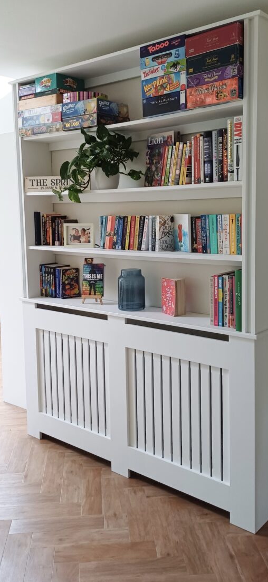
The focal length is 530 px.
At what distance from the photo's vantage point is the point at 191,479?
2.67 m

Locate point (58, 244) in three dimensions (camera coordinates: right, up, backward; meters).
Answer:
(-0.48, 0.29, -3.34)

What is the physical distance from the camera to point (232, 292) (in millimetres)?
2439

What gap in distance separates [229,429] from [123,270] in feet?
3.27

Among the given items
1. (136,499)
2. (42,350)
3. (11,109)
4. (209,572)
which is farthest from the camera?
(11,109)

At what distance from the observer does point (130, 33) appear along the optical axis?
2688 millimetres

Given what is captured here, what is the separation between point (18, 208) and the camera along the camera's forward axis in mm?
3654

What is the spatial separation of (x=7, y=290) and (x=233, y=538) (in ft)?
7.84

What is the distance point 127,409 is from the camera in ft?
9.59

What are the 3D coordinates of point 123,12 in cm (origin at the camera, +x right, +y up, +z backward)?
(-5, 129, -244)

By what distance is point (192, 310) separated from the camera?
9.36 ft

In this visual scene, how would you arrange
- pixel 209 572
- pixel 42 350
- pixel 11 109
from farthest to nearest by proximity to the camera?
pixel 11 109 → pixel 42 350 → pixel 209 572

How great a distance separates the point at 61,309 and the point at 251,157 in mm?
1774

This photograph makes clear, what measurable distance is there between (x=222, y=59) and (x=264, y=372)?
138cm

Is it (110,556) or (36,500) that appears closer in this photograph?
(110,556)

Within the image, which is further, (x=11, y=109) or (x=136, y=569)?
(x=11, y=109)

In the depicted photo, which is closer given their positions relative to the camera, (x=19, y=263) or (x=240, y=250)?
(x=240, y=250)

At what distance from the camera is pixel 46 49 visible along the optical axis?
9.60ft

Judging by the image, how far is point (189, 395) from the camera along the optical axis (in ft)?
8.67

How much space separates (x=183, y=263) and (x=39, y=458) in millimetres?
1471

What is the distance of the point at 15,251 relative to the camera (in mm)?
3855

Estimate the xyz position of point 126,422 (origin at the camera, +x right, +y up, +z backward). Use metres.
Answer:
(-0.04, -0.72, -2.93)

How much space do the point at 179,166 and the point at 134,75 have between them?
68 centimetres
